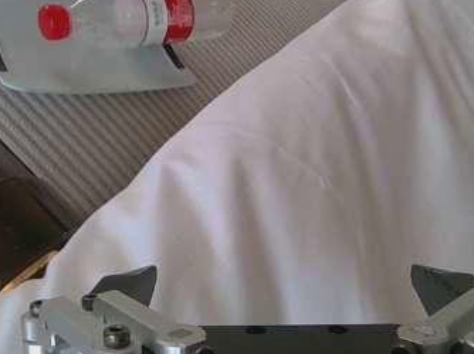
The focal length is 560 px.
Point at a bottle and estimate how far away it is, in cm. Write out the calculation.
Location: (125, 14)
Opposite edges: (37, 20), (233, 11)
Size in the image = sqrt((233 - 37)^2 + (20 - 11)^2) = 196 px
Actual size ≈ 21.0 cm
Distance from the camera = focal length * actual size / size in the image = 560 * 21.0 / 196 = 60.0 cm
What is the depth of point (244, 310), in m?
0.24
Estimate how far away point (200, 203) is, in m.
0.28
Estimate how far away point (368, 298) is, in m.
0.28
